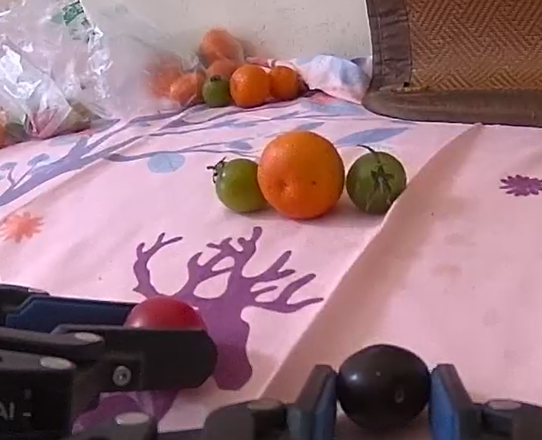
(1) Which one is more distant from the lens: the point at column 378, row 428 or the point at column 133, row 239?
Solution: The point at column 133, row 239, by depth.
(2) Which one is more distant from the lens: the point at column 193, row 64 or the point at column 102, row 232?
Solution: The point at column 193, row 64, by depth.
(3) Which one is more distant from the lens: the point at column 94, row 160 or the point at column 101, row 49?
Solution: The point at column 101, row 49, by depth.
